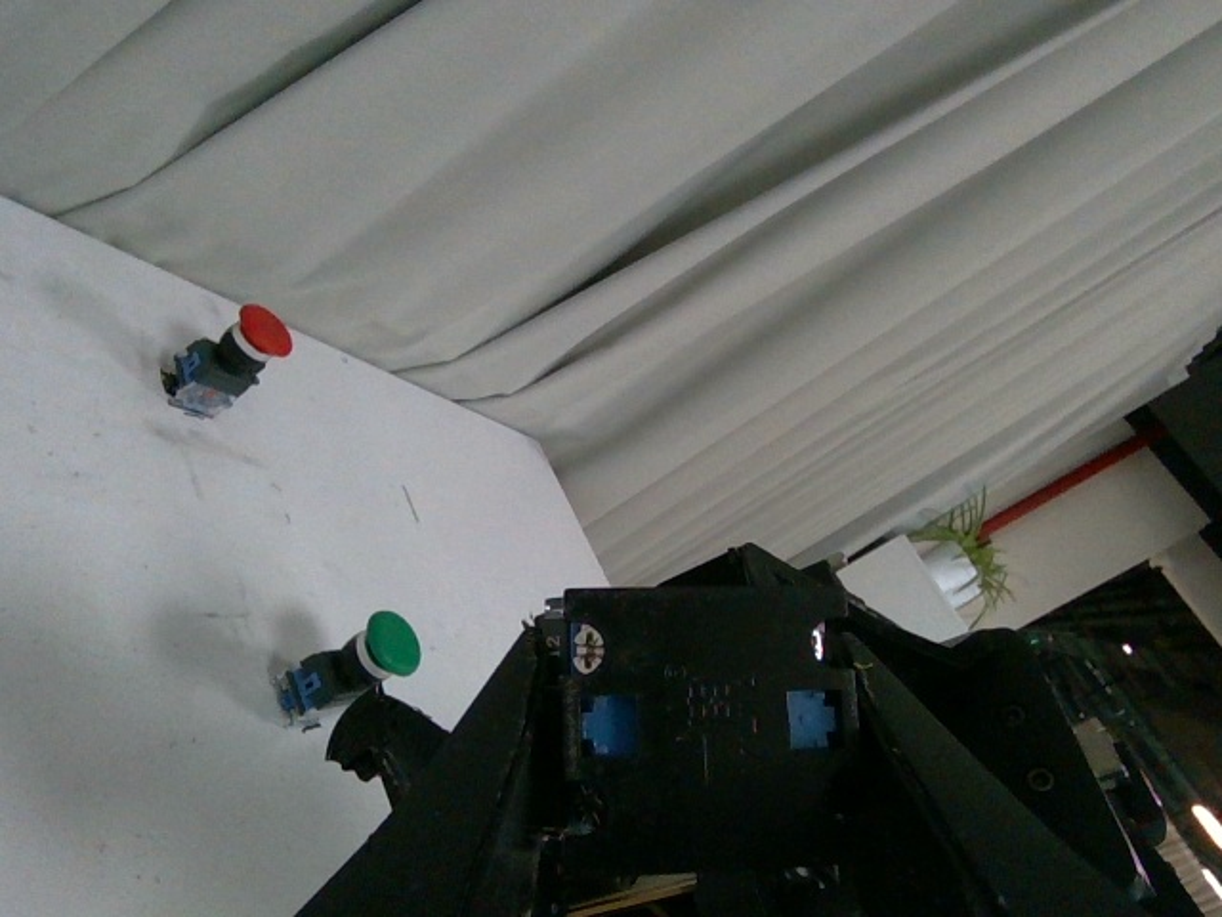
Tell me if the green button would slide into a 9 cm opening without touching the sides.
yes
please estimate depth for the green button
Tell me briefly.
Maybe 42 cm.
